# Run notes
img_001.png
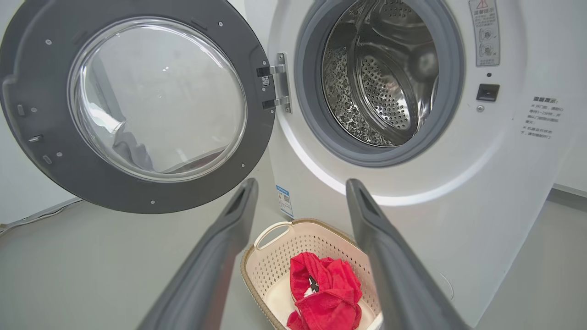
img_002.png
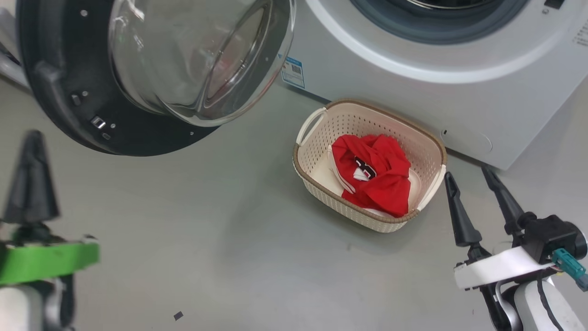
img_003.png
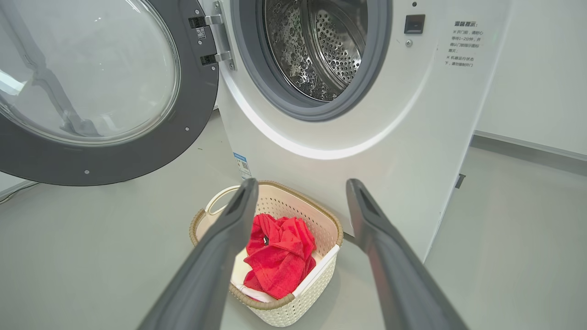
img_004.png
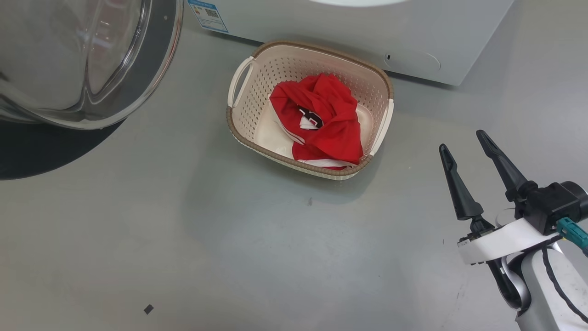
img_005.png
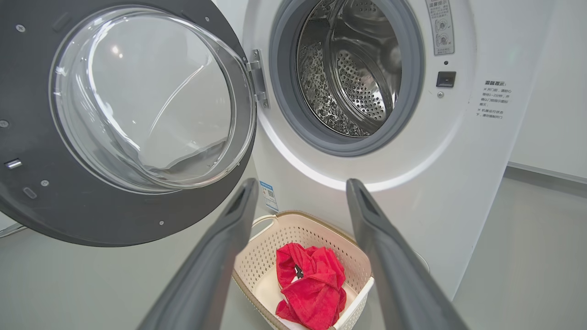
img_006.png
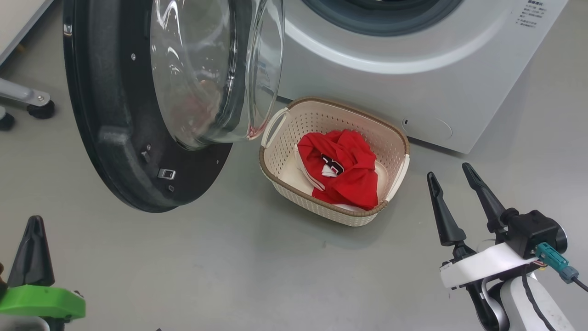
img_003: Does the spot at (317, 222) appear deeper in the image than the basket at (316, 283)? yes
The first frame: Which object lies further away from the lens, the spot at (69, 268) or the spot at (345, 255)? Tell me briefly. I think the spot at (69, 268).
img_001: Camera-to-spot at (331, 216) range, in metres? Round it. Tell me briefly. It's about 0.59 metres away.
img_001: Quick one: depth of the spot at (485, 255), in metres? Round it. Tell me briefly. Estimated at 0.37 metres.
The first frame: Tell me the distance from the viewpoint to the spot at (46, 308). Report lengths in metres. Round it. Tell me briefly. Maybe 0.63 metres.
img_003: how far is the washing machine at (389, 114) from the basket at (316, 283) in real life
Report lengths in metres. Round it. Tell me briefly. Estimated: 0.30 metres.
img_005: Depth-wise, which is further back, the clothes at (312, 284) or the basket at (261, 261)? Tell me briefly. Farther: the basket
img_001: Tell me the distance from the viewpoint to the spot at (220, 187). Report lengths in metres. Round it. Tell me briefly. I'd say 0.51 metres.
